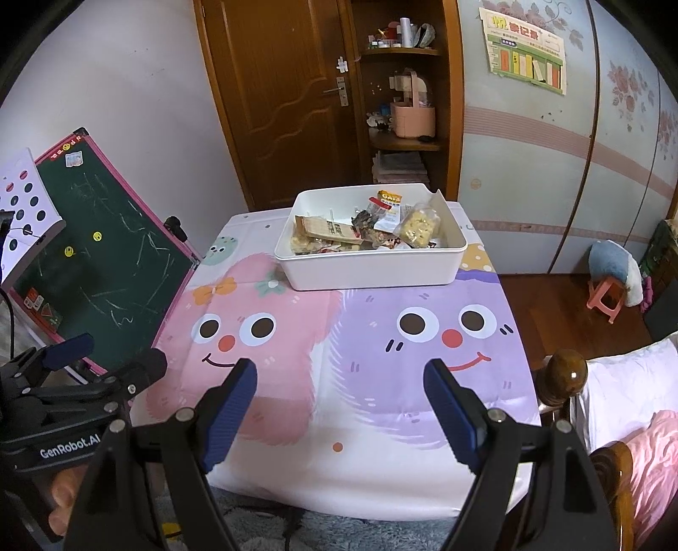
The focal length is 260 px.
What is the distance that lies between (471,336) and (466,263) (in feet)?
0.56

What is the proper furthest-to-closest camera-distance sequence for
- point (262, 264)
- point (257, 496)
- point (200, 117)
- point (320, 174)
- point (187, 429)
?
point (320, 174)
point (200, 117)
point (262, 264)
point (257, 496)
point (187, 429)

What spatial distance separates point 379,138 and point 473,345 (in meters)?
1.02

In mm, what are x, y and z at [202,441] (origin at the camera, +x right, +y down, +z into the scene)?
(-45, 49, 66)

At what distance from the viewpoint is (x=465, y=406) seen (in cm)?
8.0

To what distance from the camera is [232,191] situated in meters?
1.56

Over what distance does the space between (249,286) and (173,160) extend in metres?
1.01

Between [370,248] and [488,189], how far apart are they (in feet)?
2.73

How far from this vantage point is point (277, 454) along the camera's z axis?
10.96 inches

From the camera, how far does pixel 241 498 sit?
24.1 cm

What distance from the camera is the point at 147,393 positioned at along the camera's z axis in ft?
1.14

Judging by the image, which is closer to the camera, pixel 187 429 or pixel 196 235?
pixel 187 429

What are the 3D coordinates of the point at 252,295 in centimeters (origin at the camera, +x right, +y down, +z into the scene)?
(-16.9, 0.6, 48.2)

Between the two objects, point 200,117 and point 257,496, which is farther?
point 200,117

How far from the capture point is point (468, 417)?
2.93 inches

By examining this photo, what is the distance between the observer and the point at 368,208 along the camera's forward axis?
0.52m

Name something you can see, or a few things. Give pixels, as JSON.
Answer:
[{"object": "pink stool", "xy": [605, 296]}, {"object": "bed post", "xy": [565, 372]}]

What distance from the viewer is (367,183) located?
159.2 centimetres
